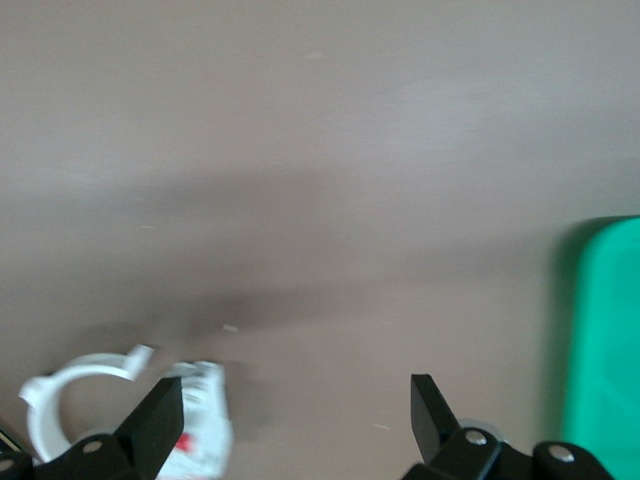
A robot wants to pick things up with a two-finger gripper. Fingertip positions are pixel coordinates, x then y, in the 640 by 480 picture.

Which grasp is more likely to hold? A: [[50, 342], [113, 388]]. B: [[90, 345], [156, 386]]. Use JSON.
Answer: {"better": "A", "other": "slips"}

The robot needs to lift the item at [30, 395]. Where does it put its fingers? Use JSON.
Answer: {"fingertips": [[54, 355], [87, 383]]}

